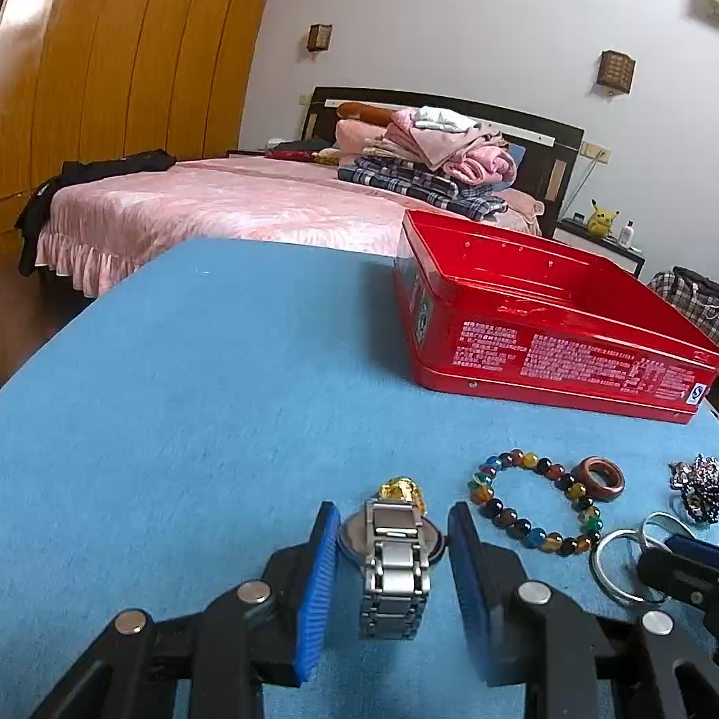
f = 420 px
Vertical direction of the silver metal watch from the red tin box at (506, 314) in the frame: down
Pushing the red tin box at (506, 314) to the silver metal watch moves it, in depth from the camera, closer
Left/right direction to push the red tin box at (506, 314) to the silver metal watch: left.
